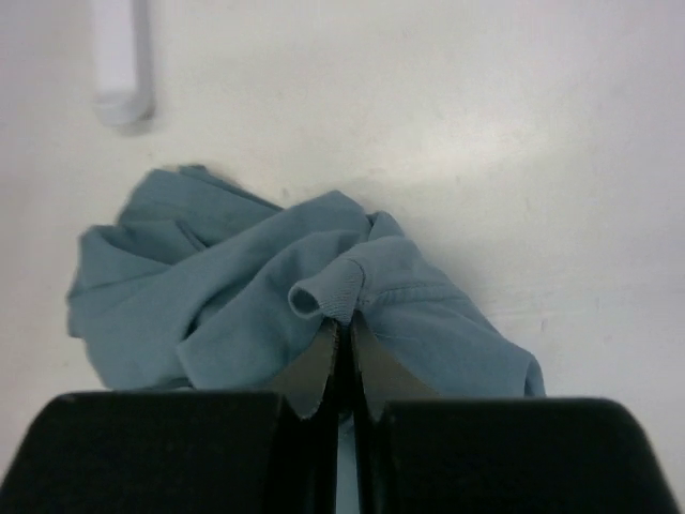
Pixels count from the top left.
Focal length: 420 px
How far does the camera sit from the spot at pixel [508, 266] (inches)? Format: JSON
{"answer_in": 10.6}

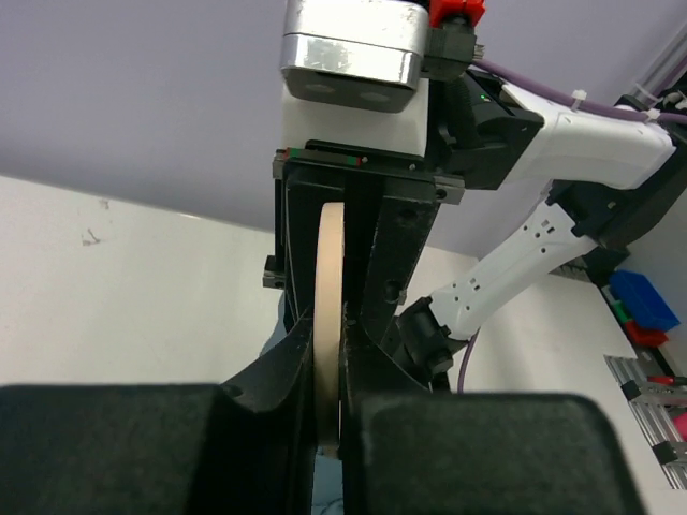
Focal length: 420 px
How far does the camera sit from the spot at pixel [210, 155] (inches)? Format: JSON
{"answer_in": 27.5}

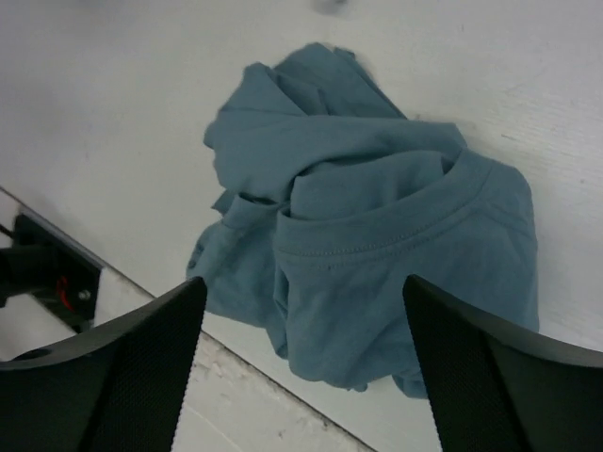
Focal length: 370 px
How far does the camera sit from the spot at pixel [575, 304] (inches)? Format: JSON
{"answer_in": 9.4}

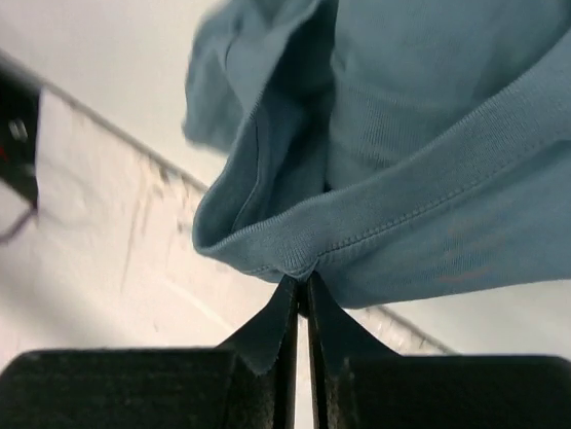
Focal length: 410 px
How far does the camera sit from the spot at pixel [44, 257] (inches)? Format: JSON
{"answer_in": 16.6}

